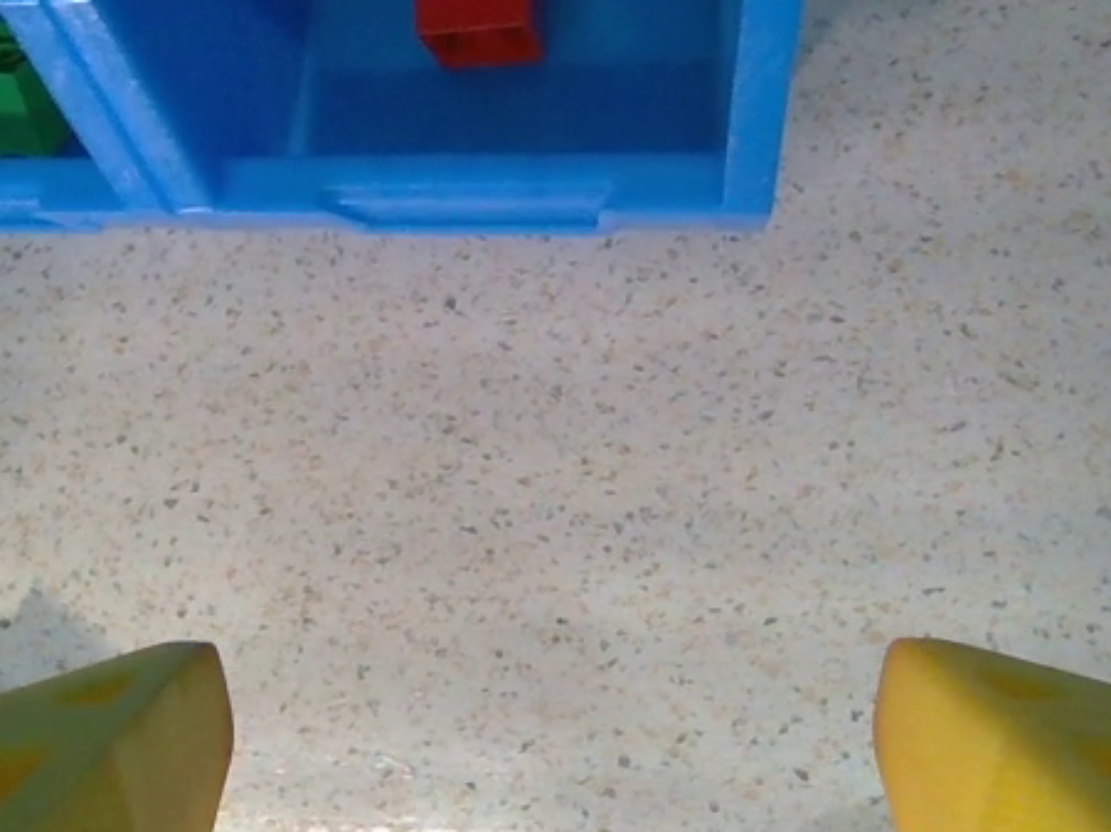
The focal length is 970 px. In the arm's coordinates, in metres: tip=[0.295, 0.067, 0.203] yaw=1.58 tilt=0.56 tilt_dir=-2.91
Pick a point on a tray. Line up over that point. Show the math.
Tray: at (767, 3)
Spot straight below the gripper: (640, 503)
Gap right in the picture ≈ 0.032 m
Gap up in the picture ≈ 0.103 m
Picture right, in the arm's axes = (cos(yaw), sin(yaw)) = (cos(1.58), sin(1.58)) = (-0.009, 1.000)
Picture up, in the arm's axes = (-sin(yaw), cos(yaw)) = (-1.000, -0.009)
Move = gap right × picture right + gap up × picture up = 0.032 × (-0.009, 1.000) + 0.103 × (-1.000, -0.009) = (-0.103, 0.031) m
Goal = tip + move = (0.295, 0.067) + (-0.103, 0.031) = (0.192, 0.098) m
Length of the move = √((-0.103)² + 0.031²) = 0.108 m
Lined up already (within 0.02 m)? 0.108 ≥ 0.02, so no
